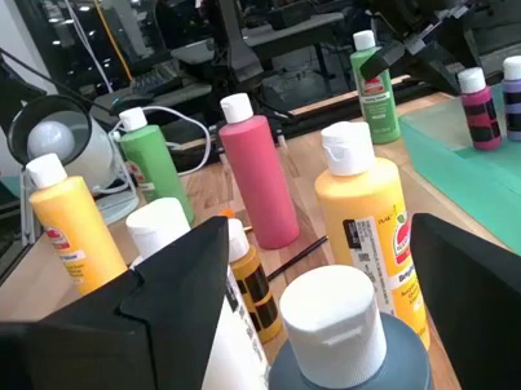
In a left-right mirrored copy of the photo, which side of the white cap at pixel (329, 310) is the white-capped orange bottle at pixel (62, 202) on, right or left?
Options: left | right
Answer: right
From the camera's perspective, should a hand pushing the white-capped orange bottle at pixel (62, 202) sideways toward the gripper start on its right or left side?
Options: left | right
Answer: left
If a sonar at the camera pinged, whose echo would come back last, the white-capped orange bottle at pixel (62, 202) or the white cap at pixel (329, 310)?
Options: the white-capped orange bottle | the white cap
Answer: the white-capped orange bottle
